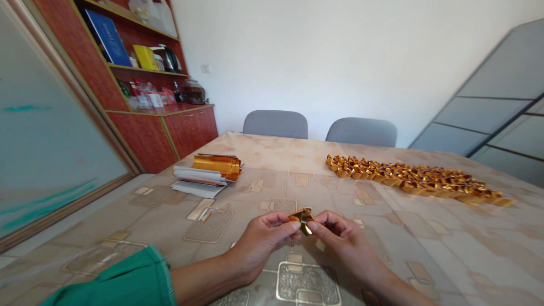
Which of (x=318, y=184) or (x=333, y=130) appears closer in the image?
(x=318, y=184)

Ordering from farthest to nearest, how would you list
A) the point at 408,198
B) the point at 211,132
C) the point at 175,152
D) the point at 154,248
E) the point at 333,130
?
the point at 211,132 > the point at 175,152 > the point at 333,130 > the point at 408,198 > the point at 154,248

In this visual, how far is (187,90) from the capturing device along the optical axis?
157.8 centimetres

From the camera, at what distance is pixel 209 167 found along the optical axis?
0.447 m

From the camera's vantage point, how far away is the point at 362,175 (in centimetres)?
45.4

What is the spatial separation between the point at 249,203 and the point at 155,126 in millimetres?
1210

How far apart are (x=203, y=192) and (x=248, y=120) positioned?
62.3 centimetres

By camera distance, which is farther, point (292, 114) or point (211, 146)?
point (292, 114)

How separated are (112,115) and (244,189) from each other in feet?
4.741

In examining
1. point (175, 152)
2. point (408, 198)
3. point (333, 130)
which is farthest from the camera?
point (175, 152)

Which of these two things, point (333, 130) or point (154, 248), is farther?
point (333, 130)

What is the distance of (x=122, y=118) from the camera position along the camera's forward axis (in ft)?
3.807

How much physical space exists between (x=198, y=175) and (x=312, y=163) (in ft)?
1.273

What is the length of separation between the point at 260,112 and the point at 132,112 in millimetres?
1006

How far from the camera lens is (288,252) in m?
0.240

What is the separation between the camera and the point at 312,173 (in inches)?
19.06

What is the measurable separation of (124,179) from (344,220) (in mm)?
1933

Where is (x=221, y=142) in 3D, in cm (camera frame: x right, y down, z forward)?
(-23.8, -6.9, 70.0)

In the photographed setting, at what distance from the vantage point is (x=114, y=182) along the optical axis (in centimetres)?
138.5

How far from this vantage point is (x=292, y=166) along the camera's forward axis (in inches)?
20.24

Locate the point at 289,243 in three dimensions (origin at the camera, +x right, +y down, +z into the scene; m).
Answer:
(0.031, 0.217, 0.253)

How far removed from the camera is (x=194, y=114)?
1.420 metres

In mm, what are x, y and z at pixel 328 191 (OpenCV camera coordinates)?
(161, 145, 398)
